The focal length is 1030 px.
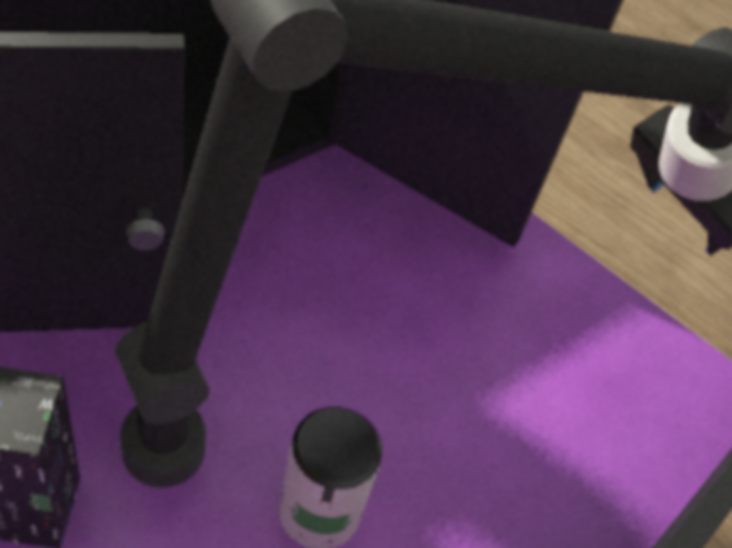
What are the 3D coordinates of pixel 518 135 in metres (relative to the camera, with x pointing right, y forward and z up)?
(0.136, 0.930, 0.125)

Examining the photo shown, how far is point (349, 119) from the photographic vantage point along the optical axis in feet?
3.41

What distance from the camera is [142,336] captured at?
2.399ft

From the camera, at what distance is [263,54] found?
19.58 inches

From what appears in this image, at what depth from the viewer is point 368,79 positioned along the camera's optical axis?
0.99 m

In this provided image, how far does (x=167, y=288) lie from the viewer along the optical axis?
0.66 metres

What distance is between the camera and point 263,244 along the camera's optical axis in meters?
0.99

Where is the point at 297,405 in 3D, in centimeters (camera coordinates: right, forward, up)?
(-6.0, 89.2, -11.3)

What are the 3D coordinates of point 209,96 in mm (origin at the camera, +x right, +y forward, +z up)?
(-165, 1073, 187)

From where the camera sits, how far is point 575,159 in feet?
6.86

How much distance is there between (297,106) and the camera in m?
1.08

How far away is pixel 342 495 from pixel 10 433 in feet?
0.76

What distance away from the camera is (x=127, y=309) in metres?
0.89
